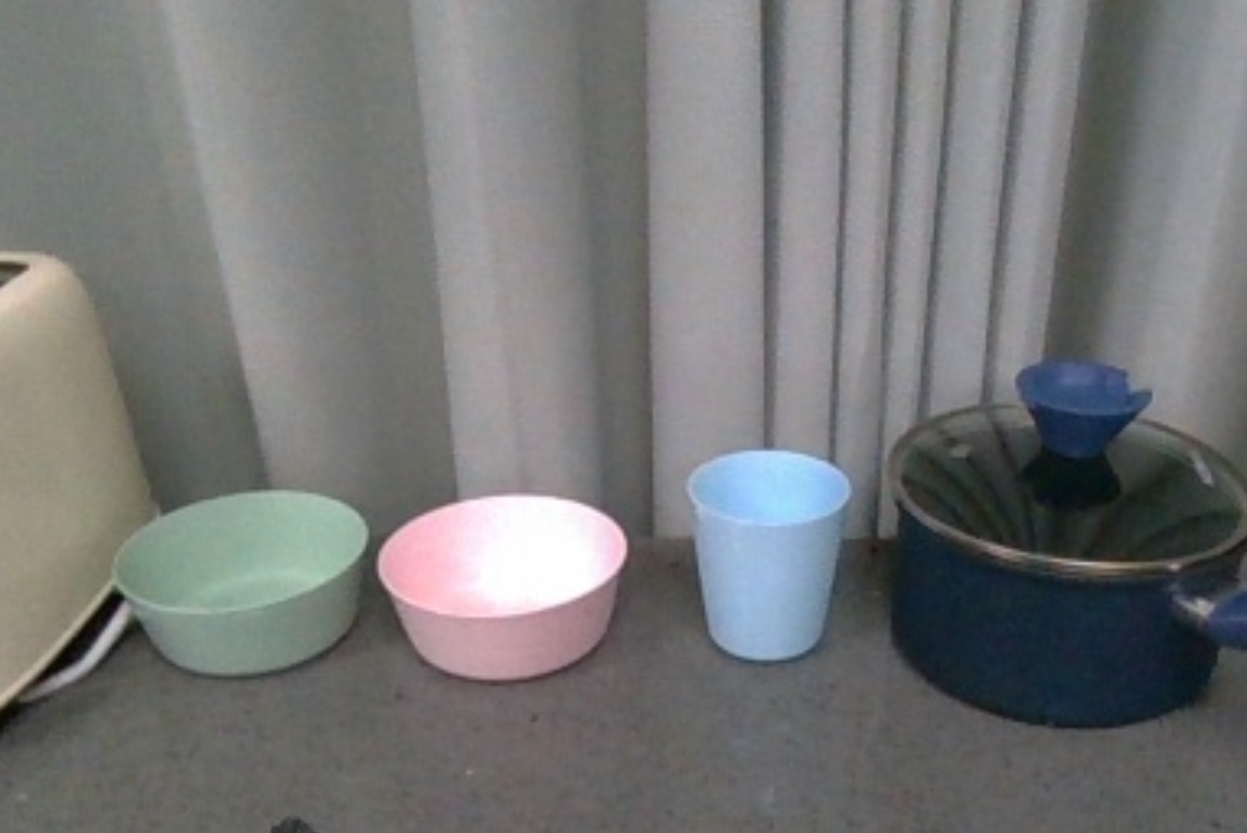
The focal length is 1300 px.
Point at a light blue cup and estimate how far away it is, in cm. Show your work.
Position in the image: (785, 576)
Edge pixels: (770, 452), (770, 658)
Size in pixels = 658 - 452 = 206 px
True size ≈ 10.2 cm
Distance from the camera = focal length × true size / size in pixels = 1300 × 10.2 / 206 = 64.4 cm
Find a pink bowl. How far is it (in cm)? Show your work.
Position in the image: (501, 586)
Edge pixels: (386, 589), (615, 589)
Size in pixels = 615 - 386 = 229 px
True size ≈ 11.1 cm
Distance from the camera = focal length × true size / size in pixels = 1300 × 11.1 / 229 = 63.0 cm
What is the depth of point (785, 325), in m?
0.657
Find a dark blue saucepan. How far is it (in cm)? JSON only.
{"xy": [1075, 537], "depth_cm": 54.8}
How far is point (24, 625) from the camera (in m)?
0.562
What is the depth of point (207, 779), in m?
0.537
